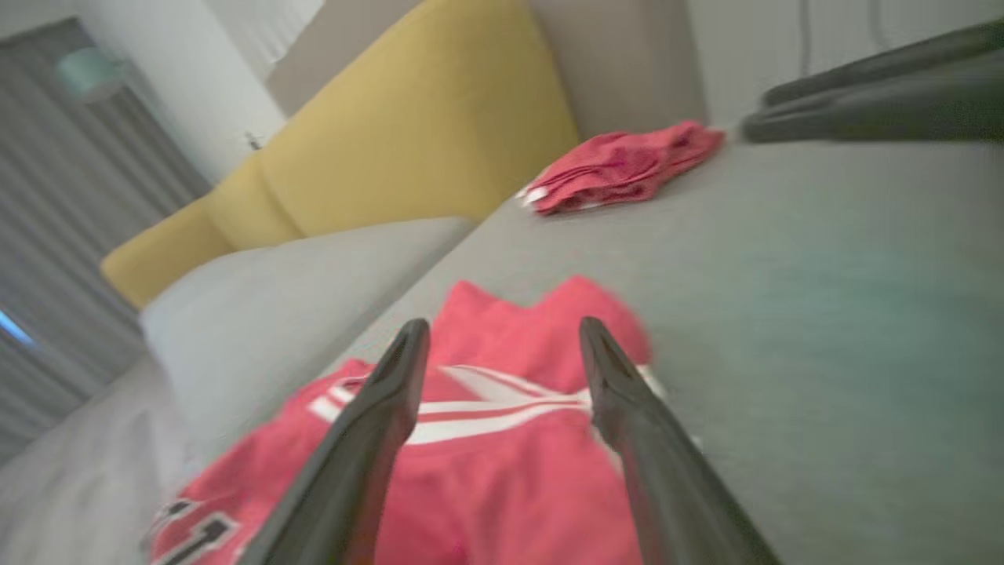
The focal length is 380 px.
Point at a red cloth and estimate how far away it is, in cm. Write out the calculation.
Position in the image: (615, 169)
Endpoints: (533, 180), (713, 153)
Size in pixels = √((713 - 533)² + (180 - 153)²) = 182 px
Physical size ≈ 17.6 cm
Depth = focal length · physical size / size in pixels = 380 · 17.6 / 182 = 36.7 cm
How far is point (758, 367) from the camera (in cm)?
18.1
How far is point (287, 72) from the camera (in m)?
1.392
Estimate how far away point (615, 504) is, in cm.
13.0
